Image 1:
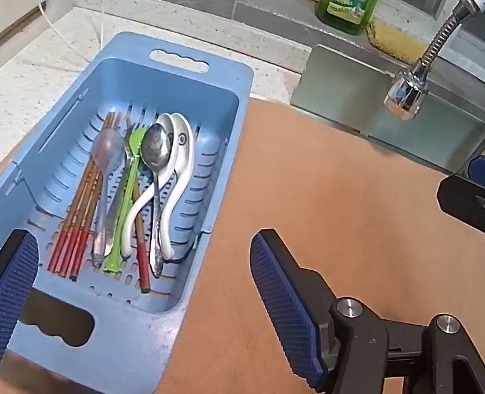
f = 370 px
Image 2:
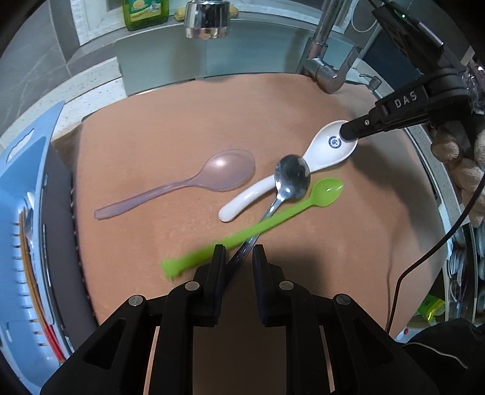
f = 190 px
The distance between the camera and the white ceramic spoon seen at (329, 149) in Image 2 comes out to 17 cm.
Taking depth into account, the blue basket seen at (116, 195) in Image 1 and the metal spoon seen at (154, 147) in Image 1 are 6 cm apart.
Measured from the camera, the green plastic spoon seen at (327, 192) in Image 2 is 16 cm away.
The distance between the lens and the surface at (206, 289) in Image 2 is 8 cm.
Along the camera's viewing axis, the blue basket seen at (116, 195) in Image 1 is 36 cm out.
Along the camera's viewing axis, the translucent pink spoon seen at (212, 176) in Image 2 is 16 cm out.
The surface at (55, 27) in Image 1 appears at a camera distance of 50 cm.
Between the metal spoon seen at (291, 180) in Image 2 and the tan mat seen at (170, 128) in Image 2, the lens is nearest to the metal spoon.
